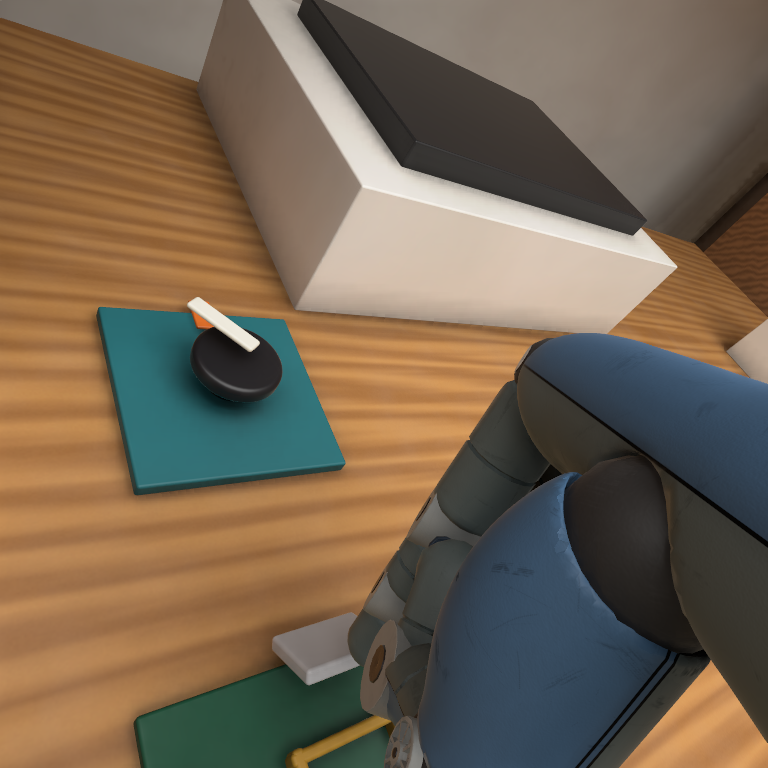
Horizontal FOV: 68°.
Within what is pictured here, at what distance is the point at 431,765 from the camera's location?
0.126 metres

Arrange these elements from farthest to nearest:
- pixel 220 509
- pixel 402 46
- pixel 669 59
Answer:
pixel 669 59
pixel 402 46
pixel 220 509

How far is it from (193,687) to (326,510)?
0.132 metres

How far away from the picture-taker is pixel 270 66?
1.725ft

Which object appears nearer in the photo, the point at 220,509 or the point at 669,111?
the point at 220,509

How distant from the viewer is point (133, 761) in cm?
24.5

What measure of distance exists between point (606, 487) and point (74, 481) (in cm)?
29.0

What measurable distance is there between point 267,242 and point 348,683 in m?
0.381

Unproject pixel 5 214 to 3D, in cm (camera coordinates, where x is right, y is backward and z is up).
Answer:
(-26.8, -40.5, 12.0)

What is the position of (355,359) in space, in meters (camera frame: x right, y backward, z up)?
(-0.025, -0.496, 0.021)

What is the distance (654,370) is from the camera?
0.129 meters

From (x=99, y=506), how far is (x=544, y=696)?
0.885 feet

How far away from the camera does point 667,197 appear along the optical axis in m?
1.810

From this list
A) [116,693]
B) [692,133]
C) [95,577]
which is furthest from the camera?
[692,133]

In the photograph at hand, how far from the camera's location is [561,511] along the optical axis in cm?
11.4

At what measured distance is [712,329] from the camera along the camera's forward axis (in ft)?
3.596

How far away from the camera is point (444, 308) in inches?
23.15

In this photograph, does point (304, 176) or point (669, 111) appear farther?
point (669, 111)

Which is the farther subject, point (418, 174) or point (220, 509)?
point (418, 174)

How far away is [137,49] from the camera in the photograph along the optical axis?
0.883 metres

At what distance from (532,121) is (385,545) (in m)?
0.597

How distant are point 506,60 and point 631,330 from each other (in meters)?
0.660

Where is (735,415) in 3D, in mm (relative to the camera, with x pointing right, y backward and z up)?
(61, -100, -5)
